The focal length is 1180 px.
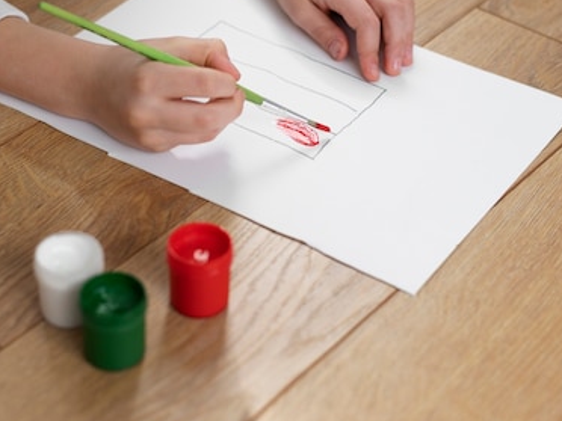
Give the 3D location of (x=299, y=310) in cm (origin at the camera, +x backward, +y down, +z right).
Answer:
(-87, 7, 1)

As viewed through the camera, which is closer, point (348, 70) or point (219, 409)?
point (219, 409)

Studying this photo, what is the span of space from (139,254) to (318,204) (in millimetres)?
149

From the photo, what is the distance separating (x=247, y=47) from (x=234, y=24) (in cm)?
4

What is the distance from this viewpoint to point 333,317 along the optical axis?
87 cm

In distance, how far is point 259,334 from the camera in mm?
850

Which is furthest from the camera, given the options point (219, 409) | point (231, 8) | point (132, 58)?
point (231, 8)

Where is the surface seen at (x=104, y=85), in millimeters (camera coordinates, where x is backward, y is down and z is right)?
(-967, -103, -145)

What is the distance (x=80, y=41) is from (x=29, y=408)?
0.36 m

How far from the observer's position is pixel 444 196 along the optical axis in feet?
3.17

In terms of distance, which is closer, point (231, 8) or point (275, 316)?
point (275, 316)

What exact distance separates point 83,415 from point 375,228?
280 millimetres

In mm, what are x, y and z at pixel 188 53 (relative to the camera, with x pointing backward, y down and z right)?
(-980, -131, -77)

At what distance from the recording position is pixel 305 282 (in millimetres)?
891

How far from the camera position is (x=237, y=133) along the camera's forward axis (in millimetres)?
1007

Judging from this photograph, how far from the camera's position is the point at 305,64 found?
110 centimetres

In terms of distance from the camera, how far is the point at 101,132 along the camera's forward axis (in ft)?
3.31

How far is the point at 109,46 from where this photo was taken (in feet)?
3.29

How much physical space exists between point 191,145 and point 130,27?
0.19 m

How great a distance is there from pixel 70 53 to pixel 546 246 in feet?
1.39

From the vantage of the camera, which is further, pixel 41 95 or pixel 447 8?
pixel 447 8

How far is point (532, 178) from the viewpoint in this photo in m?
1.00

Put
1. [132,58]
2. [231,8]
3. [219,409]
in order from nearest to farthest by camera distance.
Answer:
[219,409], [132,58], [231,8]
